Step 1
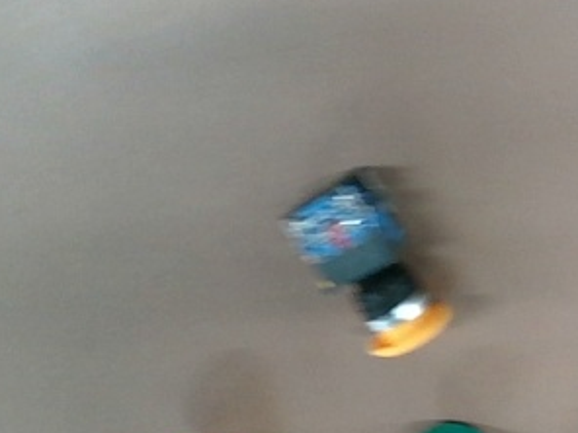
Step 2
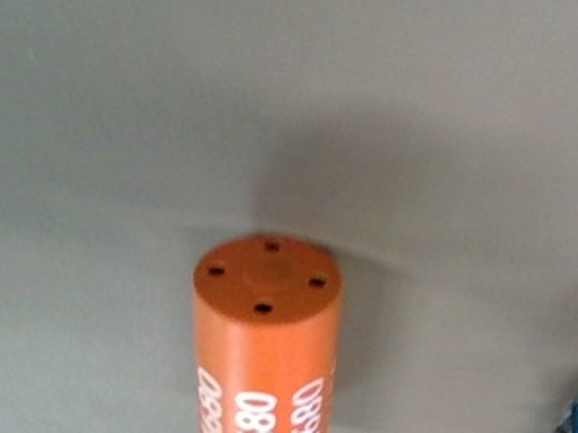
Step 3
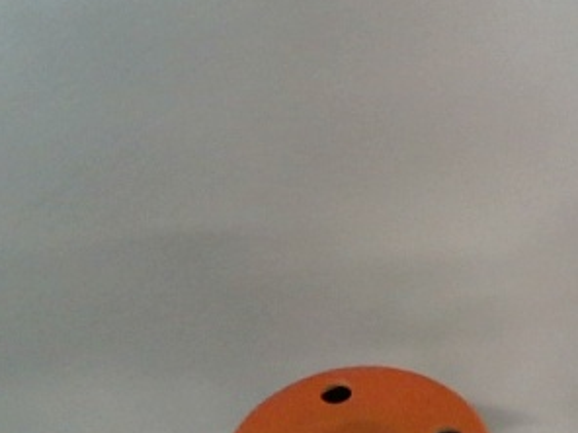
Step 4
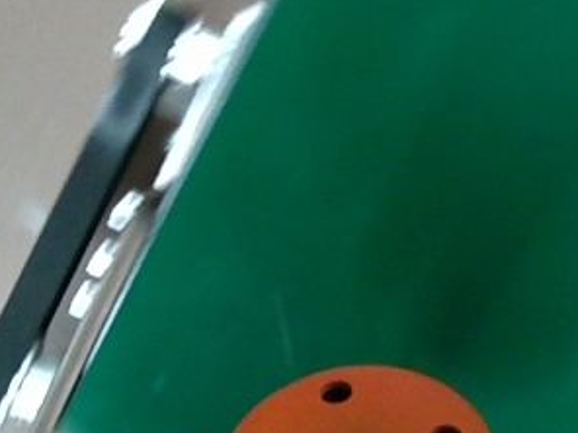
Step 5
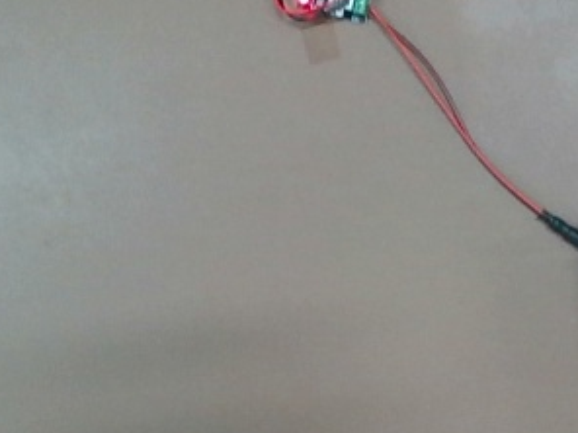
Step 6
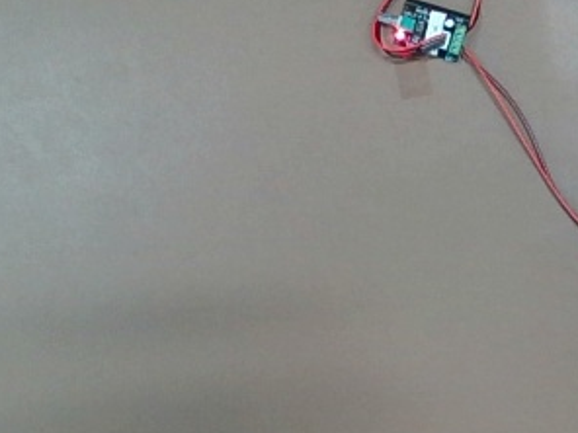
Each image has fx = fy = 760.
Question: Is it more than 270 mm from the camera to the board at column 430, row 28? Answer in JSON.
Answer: {"answer": true}

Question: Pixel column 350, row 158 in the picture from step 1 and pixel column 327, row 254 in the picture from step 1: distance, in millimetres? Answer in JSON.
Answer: {"answer_mm": 45}

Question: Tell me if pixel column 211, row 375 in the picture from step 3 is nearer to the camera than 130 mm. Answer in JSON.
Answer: {"answer": false}

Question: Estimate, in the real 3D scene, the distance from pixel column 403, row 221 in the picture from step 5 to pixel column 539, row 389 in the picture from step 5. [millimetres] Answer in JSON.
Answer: {"answer_mm": 163}

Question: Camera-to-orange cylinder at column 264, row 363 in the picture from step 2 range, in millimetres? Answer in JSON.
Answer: {"answer_mm": 233}

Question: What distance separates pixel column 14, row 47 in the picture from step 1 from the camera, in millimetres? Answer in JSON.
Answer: {"answer_mm": 373}

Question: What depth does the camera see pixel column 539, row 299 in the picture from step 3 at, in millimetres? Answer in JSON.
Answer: {"answer_mm": 264}

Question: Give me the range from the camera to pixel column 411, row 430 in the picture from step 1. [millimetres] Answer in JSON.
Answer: {"answer_mm": 382}

